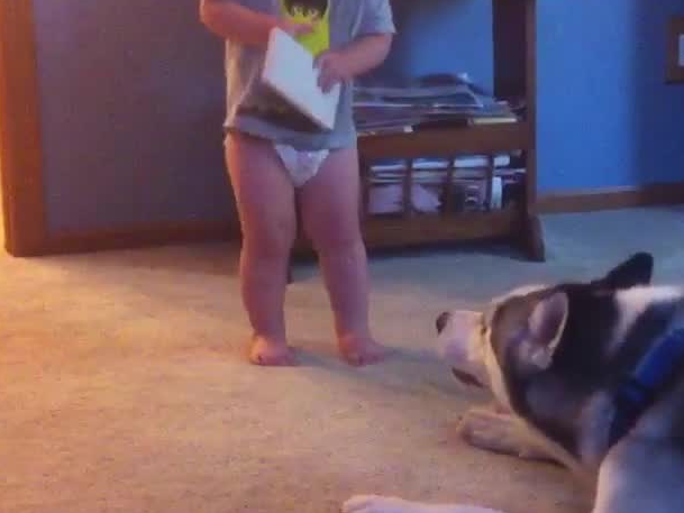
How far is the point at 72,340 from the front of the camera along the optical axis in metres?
2.67

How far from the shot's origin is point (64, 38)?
10.7ft

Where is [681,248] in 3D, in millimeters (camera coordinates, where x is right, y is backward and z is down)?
(730, -3211, -16)

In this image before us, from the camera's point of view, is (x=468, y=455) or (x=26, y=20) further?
(x=26, y=20)

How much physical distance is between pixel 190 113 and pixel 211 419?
1.25 meters

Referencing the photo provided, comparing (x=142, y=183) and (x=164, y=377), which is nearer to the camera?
(x=164, y=377)

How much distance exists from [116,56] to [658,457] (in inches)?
80.0

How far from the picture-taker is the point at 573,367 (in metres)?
1.67

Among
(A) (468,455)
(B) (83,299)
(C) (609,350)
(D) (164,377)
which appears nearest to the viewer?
(C) (609,350)

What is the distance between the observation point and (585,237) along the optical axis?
336cm

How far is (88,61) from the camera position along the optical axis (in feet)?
10.8

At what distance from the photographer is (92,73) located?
3.30 meters

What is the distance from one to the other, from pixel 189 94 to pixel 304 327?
826 mm

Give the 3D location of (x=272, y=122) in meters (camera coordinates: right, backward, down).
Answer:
(-0.11, -2.47, -0.22)

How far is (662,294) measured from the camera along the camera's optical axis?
5.50 ft

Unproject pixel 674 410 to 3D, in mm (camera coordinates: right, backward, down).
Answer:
(350, -1576, 163)

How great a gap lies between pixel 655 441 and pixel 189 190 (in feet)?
6.49

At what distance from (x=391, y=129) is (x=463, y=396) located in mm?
923

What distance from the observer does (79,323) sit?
109 inches

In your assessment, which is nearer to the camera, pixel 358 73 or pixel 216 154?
pixel 358 73

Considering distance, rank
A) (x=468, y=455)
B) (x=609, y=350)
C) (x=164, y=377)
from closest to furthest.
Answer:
(x=609, y=350) → (x=468, y=455) → (x=164, y=377)

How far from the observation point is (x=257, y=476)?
6.62 ft

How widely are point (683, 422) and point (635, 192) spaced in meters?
2.18
